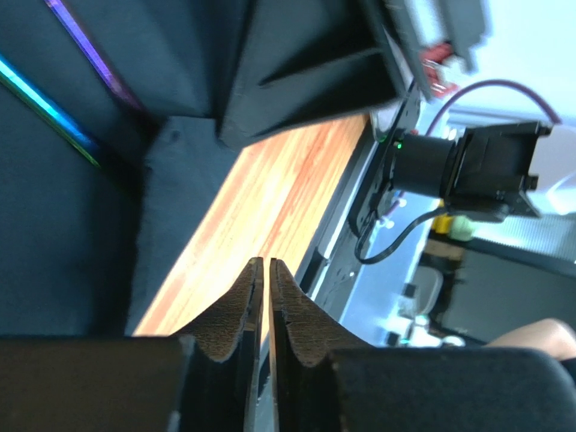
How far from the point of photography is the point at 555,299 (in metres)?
3.870

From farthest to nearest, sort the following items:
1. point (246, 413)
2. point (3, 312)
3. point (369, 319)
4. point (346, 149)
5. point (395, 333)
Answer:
point (395, 333)
point (369, 319)
point (346, 149)
point (3, 312)
point (246, 413)

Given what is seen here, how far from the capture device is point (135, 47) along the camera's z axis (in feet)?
0.421

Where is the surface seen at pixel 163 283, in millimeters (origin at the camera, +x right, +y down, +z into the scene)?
(-55, 30, 169)

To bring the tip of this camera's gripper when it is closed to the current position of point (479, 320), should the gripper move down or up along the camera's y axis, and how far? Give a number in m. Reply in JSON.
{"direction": "down", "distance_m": 1.037}

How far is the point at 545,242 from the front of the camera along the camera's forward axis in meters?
4.007

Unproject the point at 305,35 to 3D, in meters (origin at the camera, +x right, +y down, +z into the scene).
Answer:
(0.006, -0.062, 0.134)

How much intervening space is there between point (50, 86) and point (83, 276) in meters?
0.064

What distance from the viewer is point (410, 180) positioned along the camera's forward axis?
1.331 feet

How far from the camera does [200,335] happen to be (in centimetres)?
7.5

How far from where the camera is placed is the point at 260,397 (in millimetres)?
304

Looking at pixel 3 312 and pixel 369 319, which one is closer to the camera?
pixel 3 312

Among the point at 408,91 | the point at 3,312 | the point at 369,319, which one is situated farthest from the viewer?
the point at 369,319

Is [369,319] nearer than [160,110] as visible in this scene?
No

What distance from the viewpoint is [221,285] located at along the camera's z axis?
0.215 metres

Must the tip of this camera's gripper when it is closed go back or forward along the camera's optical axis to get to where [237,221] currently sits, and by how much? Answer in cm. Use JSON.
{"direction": "forward", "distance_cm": 6.5}

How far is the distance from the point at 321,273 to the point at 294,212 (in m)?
0.101

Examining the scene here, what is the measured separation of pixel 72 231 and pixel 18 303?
0.089 feet

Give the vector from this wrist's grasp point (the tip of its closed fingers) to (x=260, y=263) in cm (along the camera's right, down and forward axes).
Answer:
(-0.1, -0.4, -1.2)

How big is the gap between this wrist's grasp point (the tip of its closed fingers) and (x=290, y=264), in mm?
146

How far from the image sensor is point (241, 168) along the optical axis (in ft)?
0.668

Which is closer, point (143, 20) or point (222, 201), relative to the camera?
point (143, 20)

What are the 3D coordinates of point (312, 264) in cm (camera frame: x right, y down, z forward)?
(2.0, 4.2, 33.8)

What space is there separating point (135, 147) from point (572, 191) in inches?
12.65

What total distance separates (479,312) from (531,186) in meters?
4.205

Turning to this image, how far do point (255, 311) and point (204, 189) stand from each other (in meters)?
0.098

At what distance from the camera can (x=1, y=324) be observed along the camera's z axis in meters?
0.112
